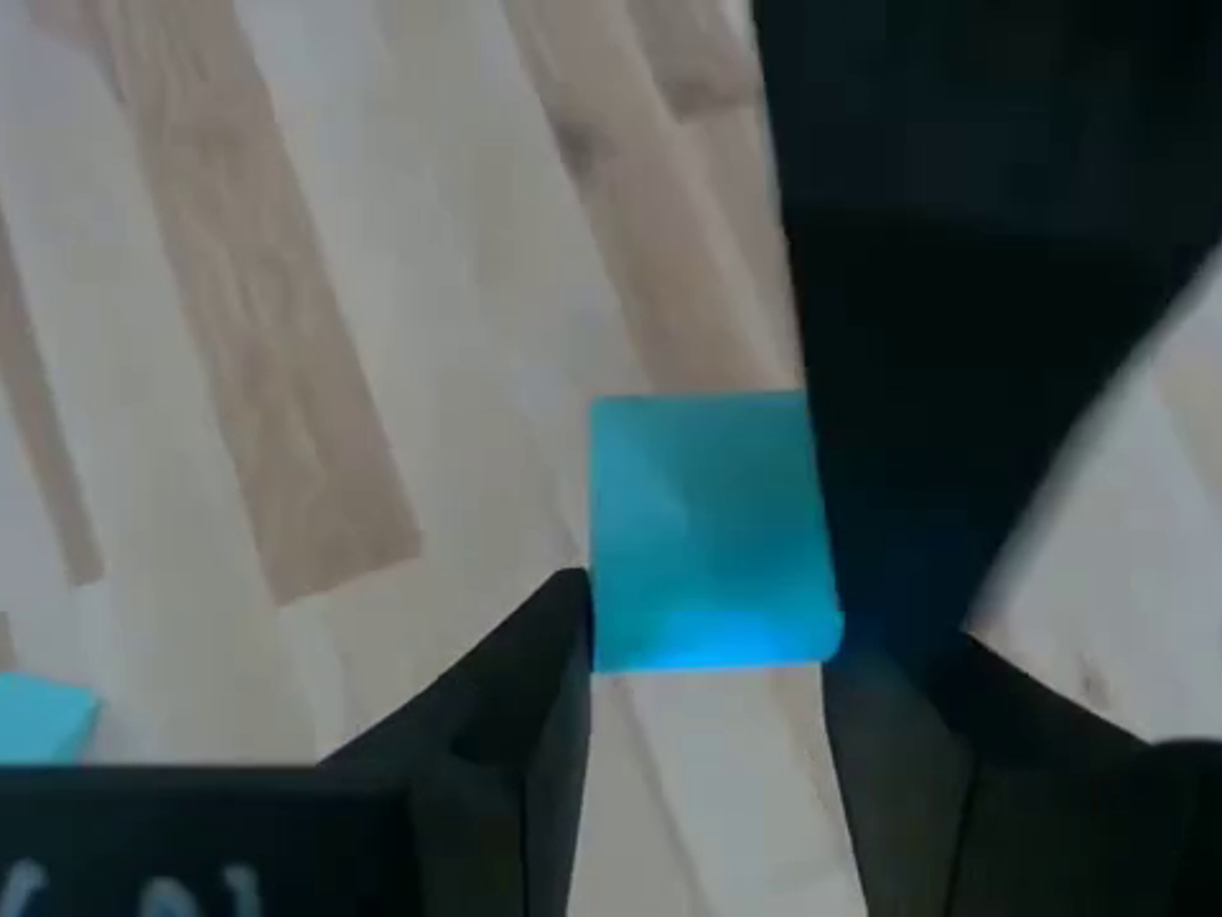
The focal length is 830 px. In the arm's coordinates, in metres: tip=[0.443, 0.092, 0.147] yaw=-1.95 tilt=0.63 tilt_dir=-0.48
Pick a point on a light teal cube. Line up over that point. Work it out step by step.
Light teal cube: pixel (711, 531)
Going straight down, the gripper lands at: (691, 603)
Error right in the picture ≈ 0.000 m
Error up in the picture ≈ 0.008 m
Picture right, in the arm's axes = (cos(yaw), sin(yaw)) = (cos(-1.95), sin(-1.95)) = (-0.370, -0.929)
Picture up, in the arm's axes = (-sin(yaw), cos(yaw)) = (0.929, -0.370)
Move = error right × picture right + error up × picture up = 0.000 × (-0.370, -0.929) + 0.008 × (0.929, -0.370) = (0.007, -0.003) m
Target = tip + move = (0.443, 0.092) + (0.007, -0.003) = (0.450, 0.089) m
Distance to move = √(0.007² + (-0.003)²) = 0.008 m
Lined up before the move (within 0.02 m)? 0.008 < 0.02, so yes
